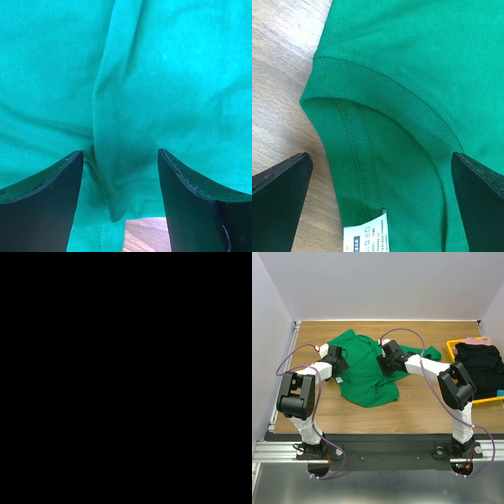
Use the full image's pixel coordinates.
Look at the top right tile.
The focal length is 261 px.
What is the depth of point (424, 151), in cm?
16.4
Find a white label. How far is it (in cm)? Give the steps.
Pixel: (367, 241)
Edge pixels: (343, 239), (387, 236)
Apparent span = sqrt((387 - 343)**2 + (239 - 236)**2) = 44 px
Actual span ~ 2.9 cm
Depth = focal length * actual span / apparent span = 261 * 2.9 / 44 = 17.2 cm
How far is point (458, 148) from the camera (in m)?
0.17
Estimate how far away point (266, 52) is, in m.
0.14
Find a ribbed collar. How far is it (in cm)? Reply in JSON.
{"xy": [376, 83], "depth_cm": 15.0}
